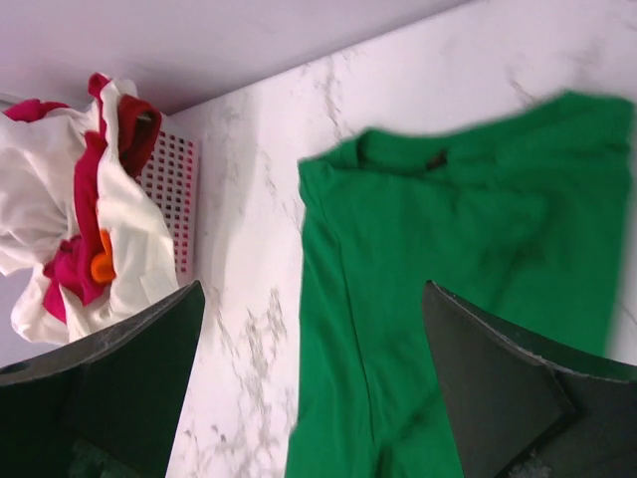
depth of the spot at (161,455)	109 millimeters
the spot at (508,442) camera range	84 millimeters
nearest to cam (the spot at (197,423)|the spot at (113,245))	the spot at (113,245)
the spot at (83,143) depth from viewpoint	447 millimeters
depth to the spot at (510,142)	234 millimeters
